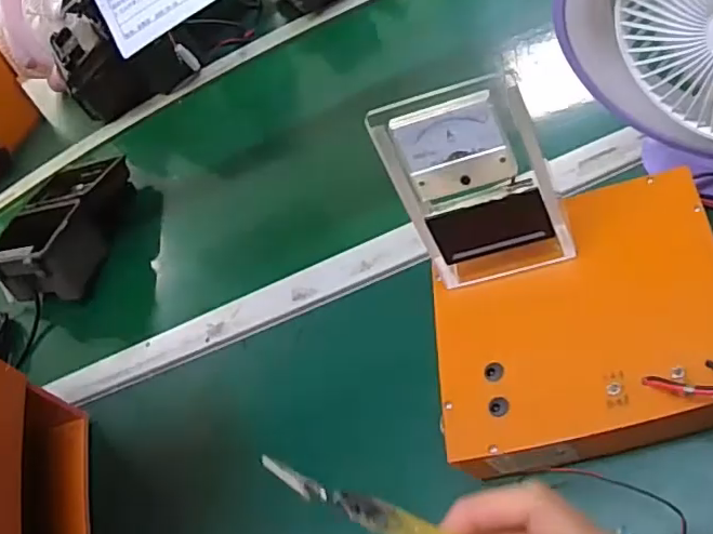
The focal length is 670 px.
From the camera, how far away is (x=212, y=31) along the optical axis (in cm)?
92.0

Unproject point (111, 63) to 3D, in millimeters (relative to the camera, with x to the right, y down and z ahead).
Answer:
(-378, -271, 904)

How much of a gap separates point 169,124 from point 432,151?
2.095 feet

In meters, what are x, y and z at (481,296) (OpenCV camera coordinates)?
(0.086, 0.021, 0.455)

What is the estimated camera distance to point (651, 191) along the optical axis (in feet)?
1.41

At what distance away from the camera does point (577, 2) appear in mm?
388

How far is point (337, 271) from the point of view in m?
0.61

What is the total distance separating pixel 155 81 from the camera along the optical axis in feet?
3.07

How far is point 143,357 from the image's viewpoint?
67.0 centimetres

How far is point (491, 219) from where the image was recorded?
42.4cm

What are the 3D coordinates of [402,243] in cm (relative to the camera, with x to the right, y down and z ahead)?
(4.1, -2.2, 59.8)

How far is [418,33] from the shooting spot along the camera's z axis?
91.4 cm

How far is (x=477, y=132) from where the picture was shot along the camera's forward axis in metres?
0.38
